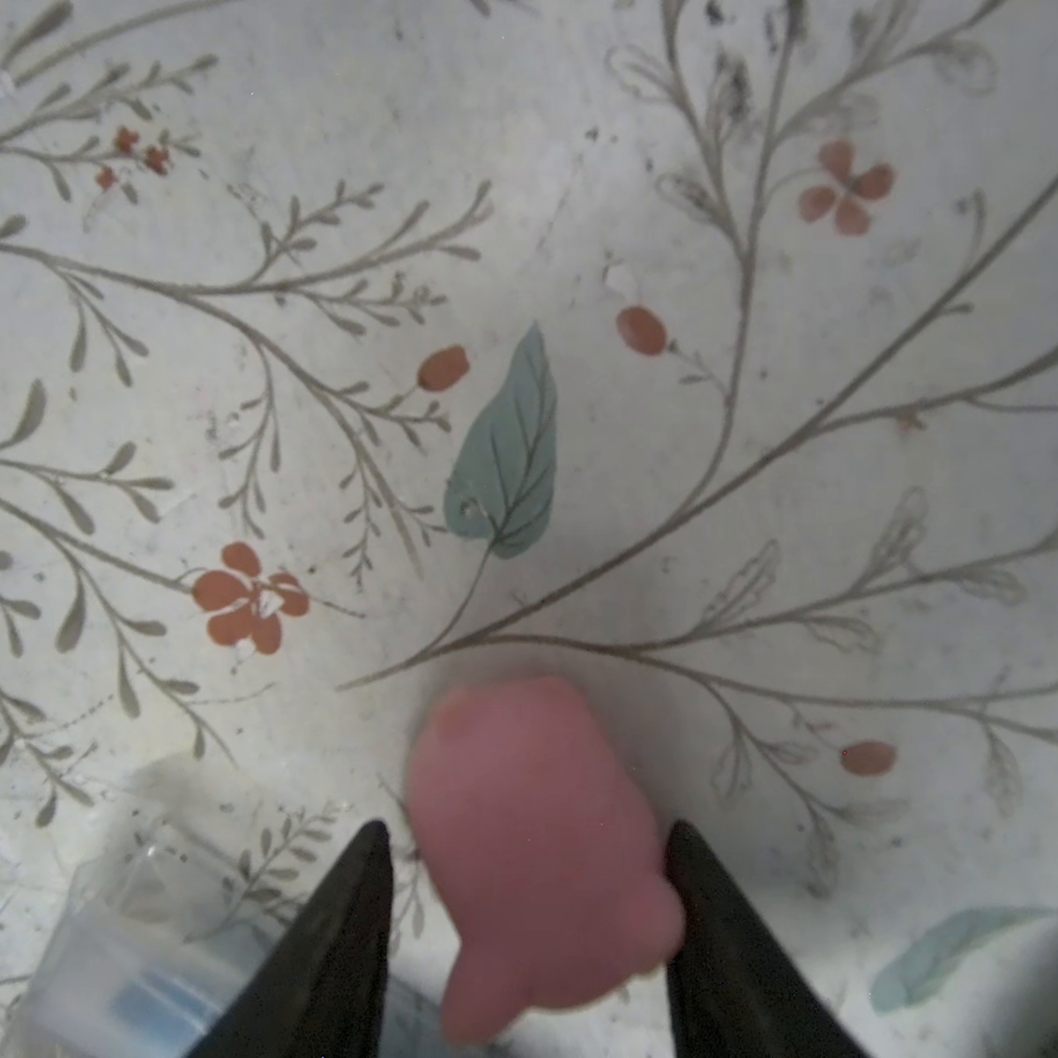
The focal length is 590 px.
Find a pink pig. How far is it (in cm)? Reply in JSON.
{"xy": [532, 817], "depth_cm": 8.2}
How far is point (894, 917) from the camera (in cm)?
9.6
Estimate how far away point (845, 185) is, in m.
0.084
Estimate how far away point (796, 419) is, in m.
0.088
